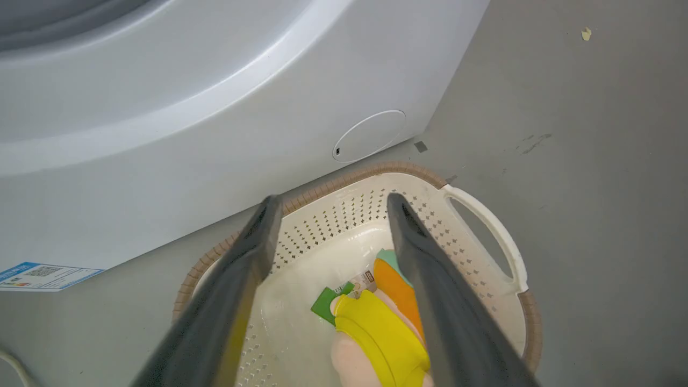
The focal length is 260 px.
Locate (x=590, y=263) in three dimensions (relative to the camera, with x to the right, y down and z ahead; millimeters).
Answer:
(384, 118, 383)

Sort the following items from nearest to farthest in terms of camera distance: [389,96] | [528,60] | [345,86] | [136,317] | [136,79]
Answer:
[136,79], [345,86], [389,96], [136,317], [528,60]

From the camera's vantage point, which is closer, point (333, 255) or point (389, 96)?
point (389, 96)

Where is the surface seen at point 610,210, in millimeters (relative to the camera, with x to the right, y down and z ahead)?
(448, 41, 412)

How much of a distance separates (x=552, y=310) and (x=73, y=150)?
0.57 metres

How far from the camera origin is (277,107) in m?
0.24

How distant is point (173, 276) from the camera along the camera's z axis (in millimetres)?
395

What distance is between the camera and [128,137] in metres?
0.20

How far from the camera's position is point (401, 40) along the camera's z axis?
9.20 inches

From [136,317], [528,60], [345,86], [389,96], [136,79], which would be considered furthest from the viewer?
[528,60]

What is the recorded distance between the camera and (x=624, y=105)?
1.619 ft

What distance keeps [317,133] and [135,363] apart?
0.41 m

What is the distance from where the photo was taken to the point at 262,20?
18.5 centimetres

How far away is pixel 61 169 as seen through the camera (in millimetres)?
193

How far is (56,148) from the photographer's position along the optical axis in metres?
0.19

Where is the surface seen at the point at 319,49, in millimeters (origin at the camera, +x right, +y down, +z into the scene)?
(-16, -107, 203)

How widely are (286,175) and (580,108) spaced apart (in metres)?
0.58

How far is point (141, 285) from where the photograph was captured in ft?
1.28

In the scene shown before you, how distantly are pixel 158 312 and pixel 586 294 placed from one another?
24.86 inches

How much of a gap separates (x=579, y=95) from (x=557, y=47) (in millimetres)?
133

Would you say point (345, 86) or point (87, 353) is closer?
point (345, 86)

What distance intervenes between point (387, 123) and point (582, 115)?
1.417 feet
